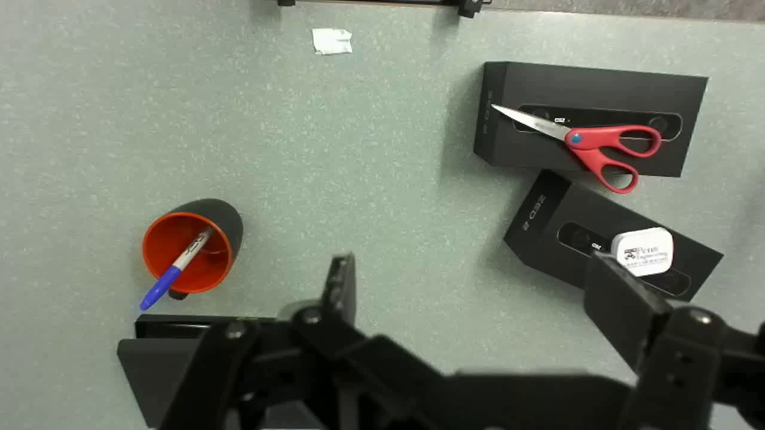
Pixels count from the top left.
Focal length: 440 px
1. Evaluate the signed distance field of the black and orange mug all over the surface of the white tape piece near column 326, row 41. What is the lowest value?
0.191 metres
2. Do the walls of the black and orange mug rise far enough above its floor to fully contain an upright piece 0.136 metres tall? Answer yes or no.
No
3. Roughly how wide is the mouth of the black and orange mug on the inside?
0.084 metres
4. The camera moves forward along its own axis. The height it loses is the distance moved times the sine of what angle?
72 degrees
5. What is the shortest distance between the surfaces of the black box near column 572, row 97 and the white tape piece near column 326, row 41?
0.143 metres
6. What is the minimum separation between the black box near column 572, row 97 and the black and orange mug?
0.270 metres
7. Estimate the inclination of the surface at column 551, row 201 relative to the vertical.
4 degrees
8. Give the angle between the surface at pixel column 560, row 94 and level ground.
2 degrees
